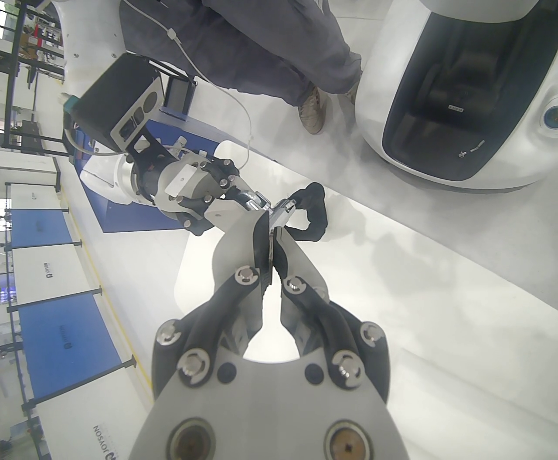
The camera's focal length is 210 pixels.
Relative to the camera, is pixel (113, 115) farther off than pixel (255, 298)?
yes

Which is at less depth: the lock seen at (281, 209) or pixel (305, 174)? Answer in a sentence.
Looking at the lock seen at (281, 209) and pixel (305, 174), what sits nearer the lens is the lock seen at (281, 209).

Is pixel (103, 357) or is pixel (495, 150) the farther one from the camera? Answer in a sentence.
Of pixel (103, 357) and pixel (495, 150), the one sitting further away is pixel (103, 357).

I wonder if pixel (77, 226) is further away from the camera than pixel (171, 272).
yes

